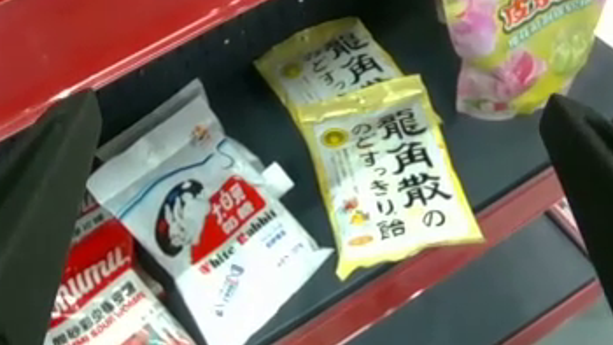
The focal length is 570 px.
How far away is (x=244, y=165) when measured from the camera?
56.1 cm

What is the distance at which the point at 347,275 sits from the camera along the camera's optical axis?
1.766 feet

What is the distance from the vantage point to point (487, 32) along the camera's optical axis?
50.9 cm

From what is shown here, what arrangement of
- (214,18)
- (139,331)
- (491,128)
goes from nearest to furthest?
(214,18) < (139,331) < (491,128)

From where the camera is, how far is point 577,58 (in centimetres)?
56.4

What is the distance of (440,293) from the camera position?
922mm

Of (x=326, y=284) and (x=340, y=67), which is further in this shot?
(x=340, y=67)

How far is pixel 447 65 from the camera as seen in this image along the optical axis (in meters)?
0.64

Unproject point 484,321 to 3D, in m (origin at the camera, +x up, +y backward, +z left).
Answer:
(-0.225, -0.899, -0.268)

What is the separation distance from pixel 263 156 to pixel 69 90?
1.436 ft

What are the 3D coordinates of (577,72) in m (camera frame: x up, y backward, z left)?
(0.102, -0.589, -0.274)

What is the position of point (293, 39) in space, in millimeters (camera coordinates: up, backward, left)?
(158, -674, 16)

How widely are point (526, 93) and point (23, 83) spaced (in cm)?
50.1

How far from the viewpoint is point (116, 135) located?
633mm

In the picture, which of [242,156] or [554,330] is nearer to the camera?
[242,156]

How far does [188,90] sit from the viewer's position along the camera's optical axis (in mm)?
639

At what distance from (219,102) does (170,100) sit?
0.06 meters

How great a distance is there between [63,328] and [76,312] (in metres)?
0.02

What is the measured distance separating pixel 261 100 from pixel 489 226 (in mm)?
277

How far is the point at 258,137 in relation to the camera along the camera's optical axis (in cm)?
62.4

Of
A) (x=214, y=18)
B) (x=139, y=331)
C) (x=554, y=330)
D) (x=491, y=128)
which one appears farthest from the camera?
(x=554, y=330)

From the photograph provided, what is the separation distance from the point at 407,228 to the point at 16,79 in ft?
1.34

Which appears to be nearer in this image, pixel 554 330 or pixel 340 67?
pixel 340 67
